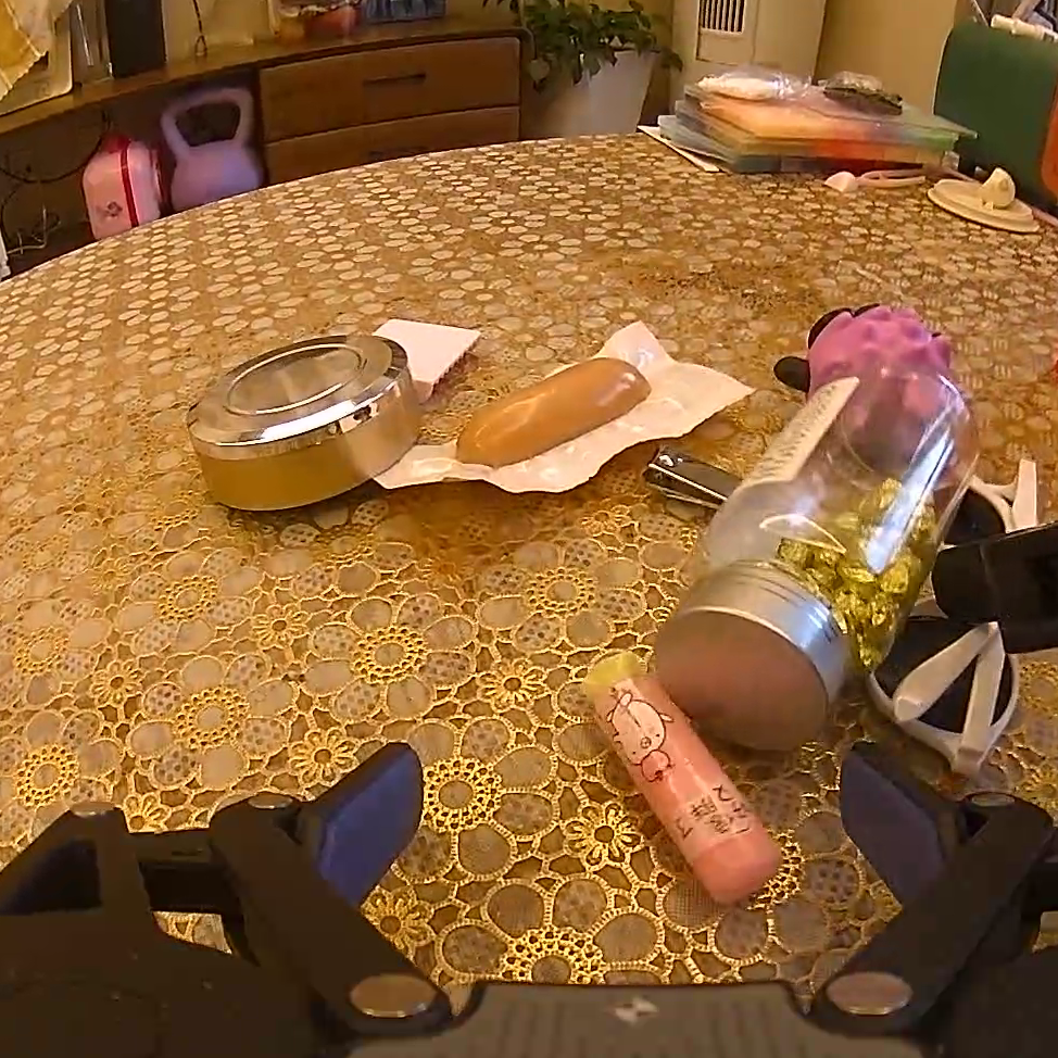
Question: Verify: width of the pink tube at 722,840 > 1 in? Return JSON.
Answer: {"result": false}

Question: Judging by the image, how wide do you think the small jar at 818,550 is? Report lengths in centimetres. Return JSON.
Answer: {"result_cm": 4.7}

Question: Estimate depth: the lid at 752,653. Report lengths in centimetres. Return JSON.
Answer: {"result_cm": 15.5}

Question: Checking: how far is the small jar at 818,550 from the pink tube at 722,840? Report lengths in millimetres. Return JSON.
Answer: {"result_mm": 61}

